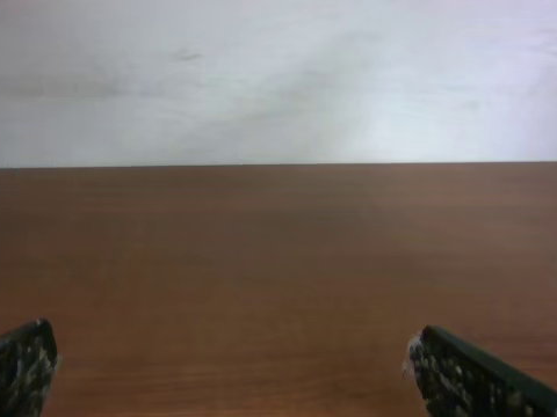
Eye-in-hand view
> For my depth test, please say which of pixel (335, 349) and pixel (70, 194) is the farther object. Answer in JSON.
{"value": "pixel (70, 194)"}
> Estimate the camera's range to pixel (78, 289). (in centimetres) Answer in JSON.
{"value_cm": 35.4}
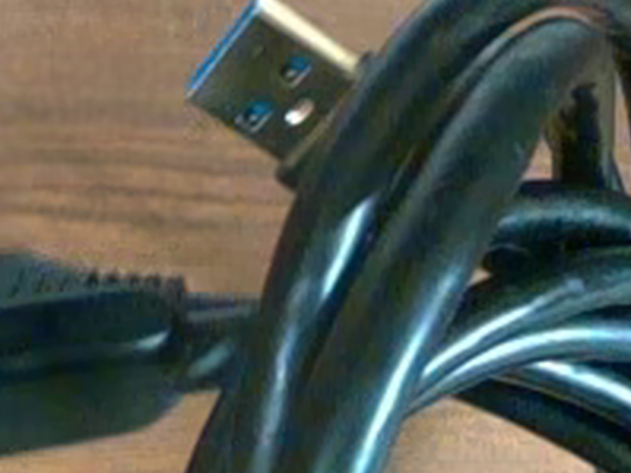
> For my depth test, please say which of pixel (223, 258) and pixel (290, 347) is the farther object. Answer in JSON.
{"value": "pixel (223, 258)"}
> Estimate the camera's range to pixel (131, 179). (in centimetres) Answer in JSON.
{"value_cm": 35.6}
